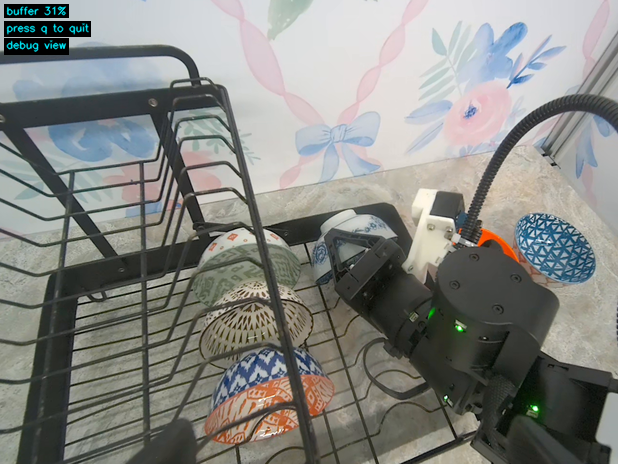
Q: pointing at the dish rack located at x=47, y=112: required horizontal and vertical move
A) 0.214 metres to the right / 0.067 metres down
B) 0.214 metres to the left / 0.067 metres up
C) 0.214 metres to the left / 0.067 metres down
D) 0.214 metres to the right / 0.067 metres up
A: B
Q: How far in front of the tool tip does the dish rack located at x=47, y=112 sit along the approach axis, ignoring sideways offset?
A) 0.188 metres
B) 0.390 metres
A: A
